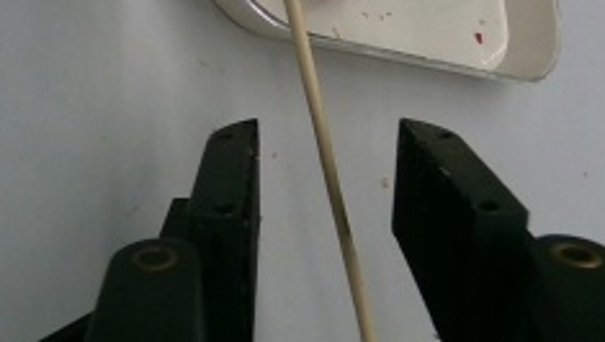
sensor-to-spot at [42, 91] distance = 11.2 centimeters.
the spot at [346, 91] distance to camera = 16.5 centimeters.
the spot at [310, 232] or the spot at [52, 96] nearer camera = The spot at [52, 96].
